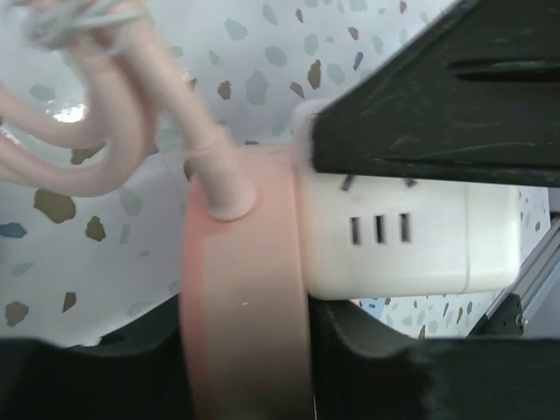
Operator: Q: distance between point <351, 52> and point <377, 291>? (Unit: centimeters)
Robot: Roughly 22.1 cm in a straight line.
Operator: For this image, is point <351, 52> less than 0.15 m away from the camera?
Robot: no
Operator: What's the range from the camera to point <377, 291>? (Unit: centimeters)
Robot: It's roughly 8.8 cm from the lens.
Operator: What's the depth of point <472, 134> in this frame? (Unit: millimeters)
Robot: It's roughly 72 mm from the lens.
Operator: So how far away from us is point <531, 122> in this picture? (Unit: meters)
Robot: Depth: 0.070 m.
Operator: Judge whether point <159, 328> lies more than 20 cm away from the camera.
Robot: no
